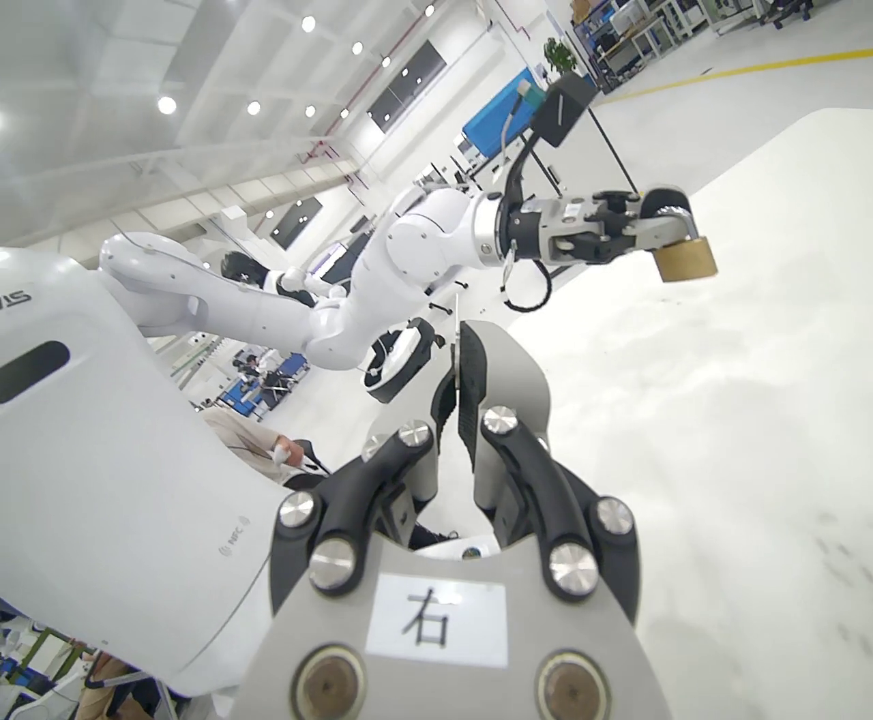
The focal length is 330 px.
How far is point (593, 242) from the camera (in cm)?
26.7
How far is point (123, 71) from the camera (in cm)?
240.8
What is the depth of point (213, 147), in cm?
384.2
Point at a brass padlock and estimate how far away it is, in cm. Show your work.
Location: (687, 260)
Edge pixels: (678, 243), (691, 280)
Size in pixels = sqrt((691 - 678)**2 + (280 - 243)**2) = 39 px
Actual size ~ 3.2 cm
Depth = focal length * actual size / size in pixels = 330 * 3.2 / 39 = 27.1 cm
